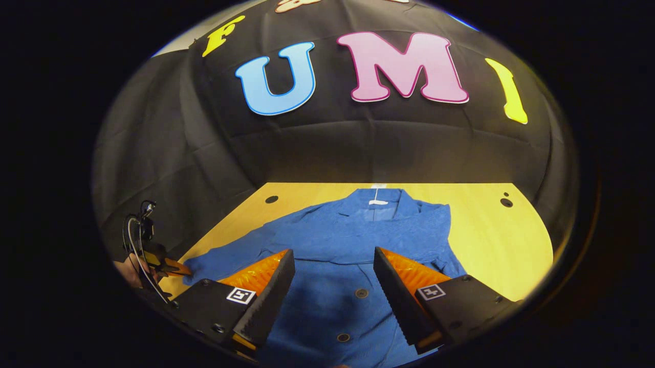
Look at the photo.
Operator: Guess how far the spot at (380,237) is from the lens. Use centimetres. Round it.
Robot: 32 cm
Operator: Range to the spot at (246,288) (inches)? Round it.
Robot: 3 in
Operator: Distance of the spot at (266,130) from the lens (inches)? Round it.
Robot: 23 in
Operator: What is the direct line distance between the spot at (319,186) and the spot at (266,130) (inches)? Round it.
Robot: 13 in
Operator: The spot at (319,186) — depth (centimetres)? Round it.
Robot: 66 cm
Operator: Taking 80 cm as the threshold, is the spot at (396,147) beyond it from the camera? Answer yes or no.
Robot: no
